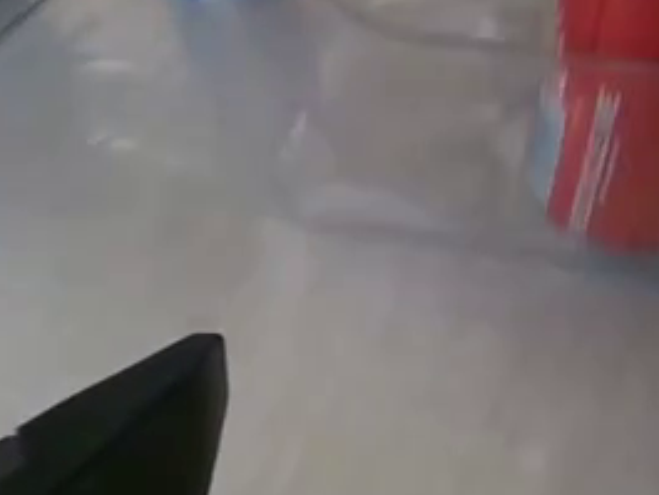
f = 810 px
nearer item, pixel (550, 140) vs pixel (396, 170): Pixel (550, 140)
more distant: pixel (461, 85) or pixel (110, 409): Pixel (461, 85)
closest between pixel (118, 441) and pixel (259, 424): Pixel (118, 441)
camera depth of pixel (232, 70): 14 inches
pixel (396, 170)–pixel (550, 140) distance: 3 inches
